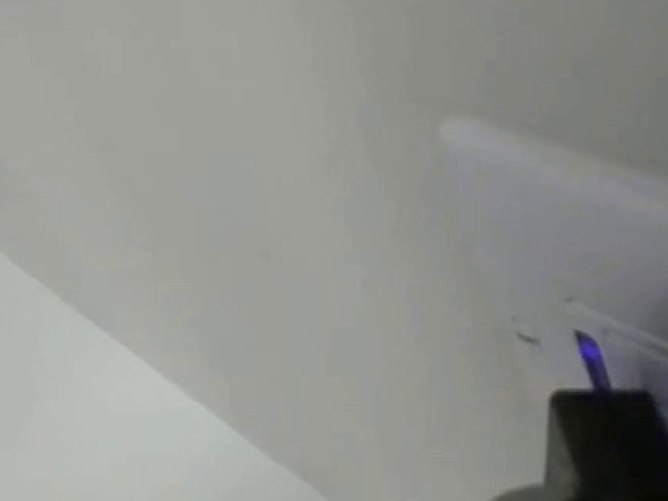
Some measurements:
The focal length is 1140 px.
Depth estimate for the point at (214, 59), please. Along the camera's viewing axis, the point at (214, 59) is 23.0cm out.
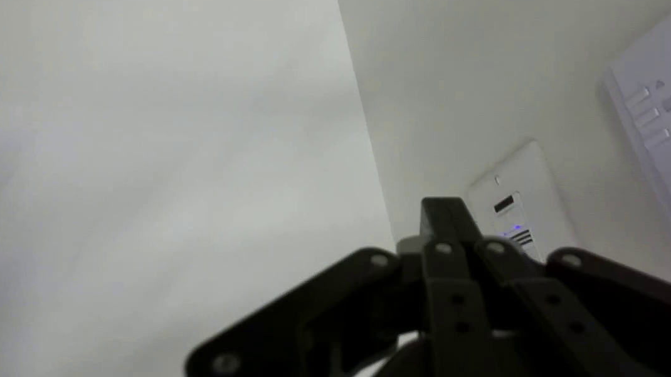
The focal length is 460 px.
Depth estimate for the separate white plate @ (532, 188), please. Along the camera's viewing axis, the separate white plate @ (532, 188) is 27.6cm out.
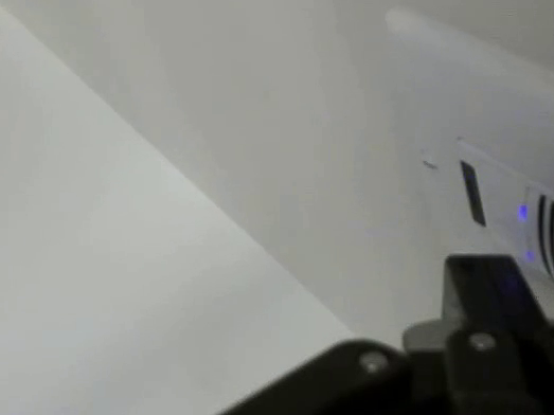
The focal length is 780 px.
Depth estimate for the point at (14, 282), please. Along the camera's viewing axis, the point at (14, 282) is 45.5cm out.
